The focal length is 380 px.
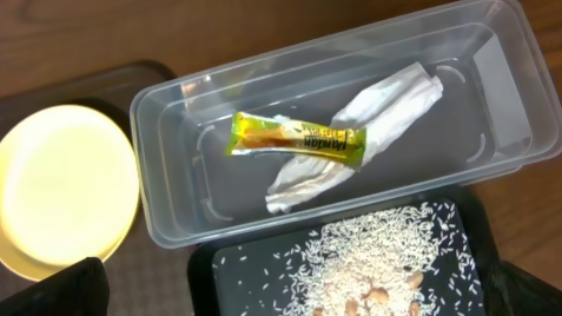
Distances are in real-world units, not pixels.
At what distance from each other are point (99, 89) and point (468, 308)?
445mm

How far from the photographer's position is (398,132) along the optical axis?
360 millimetres

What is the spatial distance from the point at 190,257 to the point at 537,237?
1.082 ft

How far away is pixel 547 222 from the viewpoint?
1.132 ft

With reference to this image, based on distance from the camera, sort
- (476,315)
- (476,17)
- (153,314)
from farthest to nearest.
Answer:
(153,314) > (476,315) > (476,17)

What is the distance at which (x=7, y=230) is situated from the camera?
426 mm

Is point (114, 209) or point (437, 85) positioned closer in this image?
point (437, 85)

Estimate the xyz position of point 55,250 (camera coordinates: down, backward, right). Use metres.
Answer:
(0.099, -0.415, -0.241)

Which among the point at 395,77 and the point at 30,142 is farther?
the point at 30,142

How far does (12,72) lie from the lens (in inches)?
18.36

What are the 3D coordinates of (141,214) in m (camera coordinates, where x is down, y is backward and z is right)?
(0.059, -0.409, -0.147)

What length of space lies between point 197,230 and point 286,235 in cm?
8.7

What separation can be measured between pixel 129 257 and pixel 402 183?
0.290 meters

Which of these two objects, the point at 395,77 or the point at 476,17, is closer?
the point at 476,17

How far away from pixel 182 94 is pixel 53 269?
24.7 centimetres

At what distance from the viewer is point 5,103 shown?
457 mm

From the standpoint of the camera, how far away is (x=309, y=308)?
14.39 inches

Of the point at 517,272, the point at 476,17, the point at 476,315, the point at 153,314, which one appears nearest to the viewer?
the point at 517,272

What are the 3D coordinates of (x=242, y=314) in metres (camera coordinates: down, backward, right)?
(0.153, -0.376, -0.038)

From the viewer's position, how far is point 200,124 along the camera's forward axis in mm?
400

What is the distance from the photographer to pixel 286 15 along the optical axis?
418 mm

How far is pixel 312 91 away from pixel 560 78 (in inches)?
9.51

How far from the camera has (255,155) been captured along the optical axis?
386 mm
